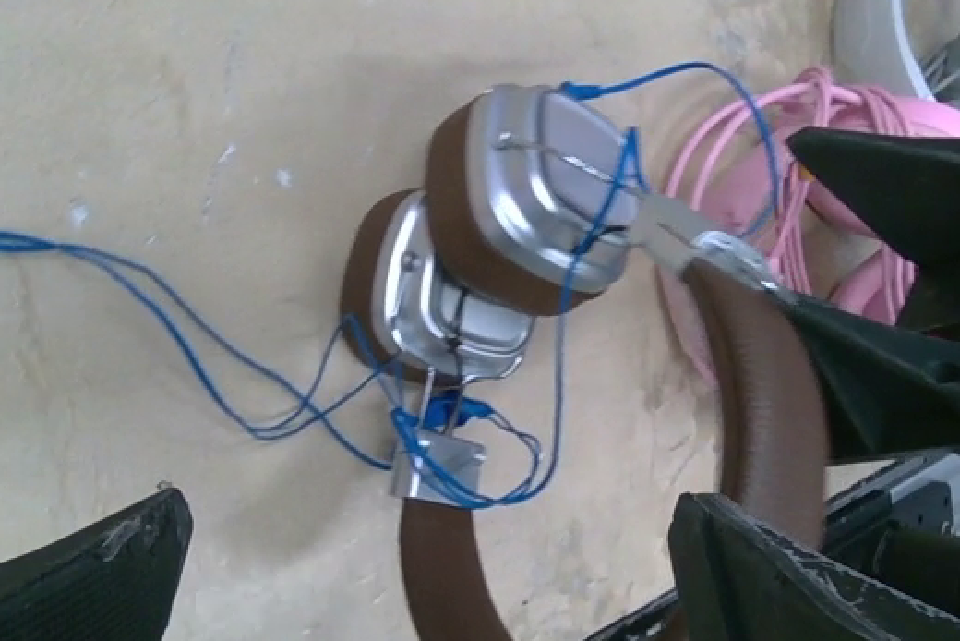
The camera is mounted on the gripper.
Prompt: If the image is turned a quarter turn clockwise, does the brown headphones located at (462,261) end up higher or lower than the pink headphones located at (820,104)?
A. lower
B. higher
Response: B. higher

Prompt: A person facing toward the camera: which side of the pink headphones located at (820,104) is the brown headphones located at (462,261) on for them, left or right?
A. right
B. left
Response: A. right

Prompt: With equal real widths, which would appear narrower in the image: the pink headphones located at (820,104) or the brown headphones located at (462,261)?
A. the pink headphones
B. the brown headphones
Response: A. the pink headphones

